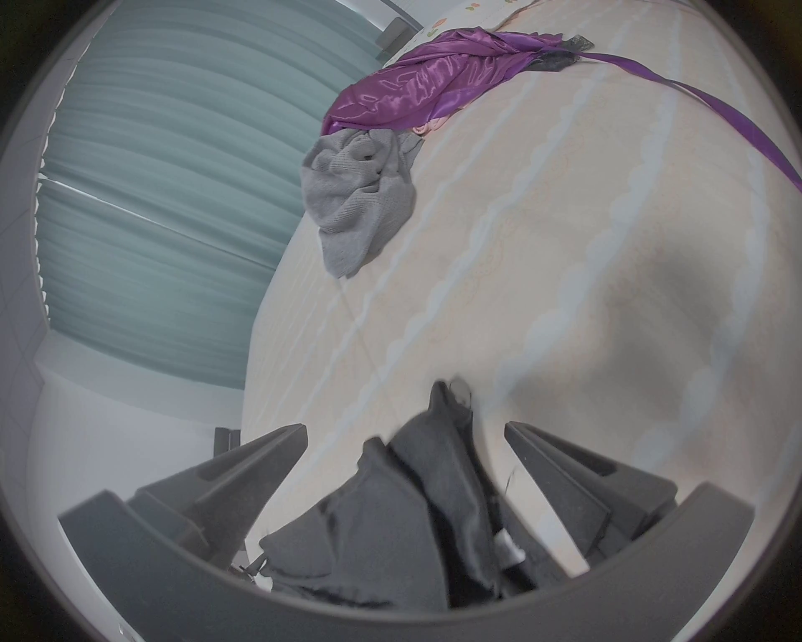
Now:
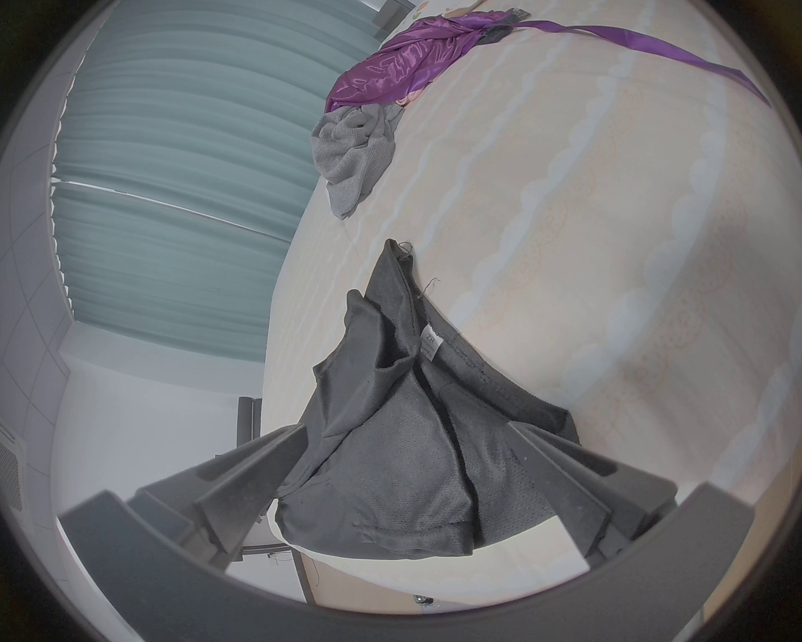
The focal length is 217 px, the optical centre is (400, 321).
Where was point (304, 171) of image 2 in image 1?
[292, 195]
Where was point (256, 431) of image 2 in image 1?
hidden
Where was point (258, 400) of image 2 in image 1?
[236, 431]
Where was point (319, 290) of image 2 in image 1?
[308, 367]
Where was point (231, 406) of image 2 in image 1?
[206, 436]
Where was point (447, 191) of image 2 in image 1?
[539, 316]
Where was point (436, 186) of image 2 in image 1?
[513, 296]
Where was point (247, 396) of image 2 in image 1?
[224, 427]
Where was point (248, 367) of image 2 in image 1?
[226, 396]
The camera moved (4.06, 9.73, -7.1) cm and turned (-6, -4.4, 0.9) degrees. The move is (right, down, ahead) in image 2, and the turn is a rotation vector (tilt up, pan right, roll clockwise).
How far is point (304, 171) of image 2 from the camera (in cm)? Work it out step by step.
In image 1: (292, 195)
Lens distortion: too large to triangulate
Depth by eye: about 119.2 cm
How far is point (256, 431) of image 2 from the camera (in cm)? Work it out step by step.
In image 1: hidden, so can't triangulate
Depth by eye: about 182.1 cm
